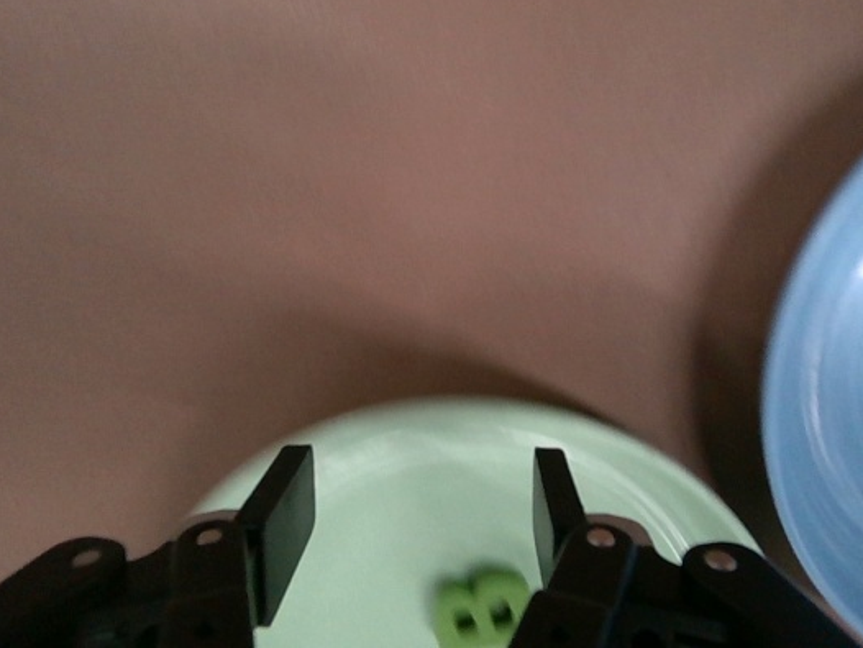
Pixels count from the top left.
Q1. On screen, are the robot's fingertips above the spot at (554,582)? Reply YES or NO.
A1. YES

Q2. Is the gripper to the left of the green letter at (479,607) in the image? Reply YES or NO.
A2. YES

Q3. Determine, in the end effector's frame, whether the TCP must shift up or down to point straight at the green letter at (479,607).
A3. down

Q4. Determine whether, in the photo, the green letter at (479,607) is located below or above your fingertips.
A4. below

